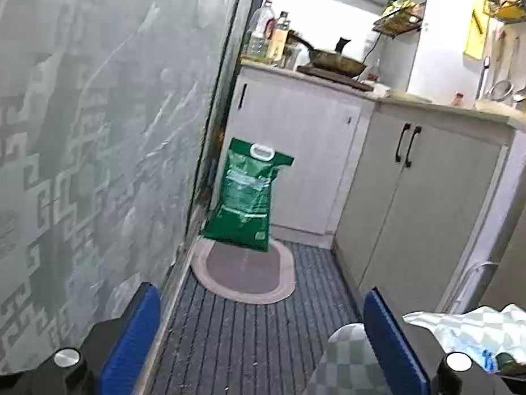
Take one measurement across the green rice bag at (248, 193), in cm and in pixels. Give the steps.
Physical size ≈ 41.7 cm
Edges: (235, 243), (262, 146)
Apparent size = √((262 − 235)² + (243 − 146)²) = 101 px
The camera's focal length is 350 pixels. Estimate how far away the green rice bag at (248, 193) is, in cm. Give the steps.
Distance from the camera = focal length × physical size / apparent size = 350 × 41.7 / 101 = 144.5 cm
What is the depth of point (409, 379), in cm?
7.5
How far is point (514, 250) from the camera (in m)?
0.556
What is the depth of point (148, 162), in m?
0.448
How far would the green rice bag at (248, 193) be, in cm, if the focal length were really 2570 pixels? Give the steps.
Distance from the camera = focal length × physical size / apparent size = 2570 × 41.7 / 101 = 1061.1 cm
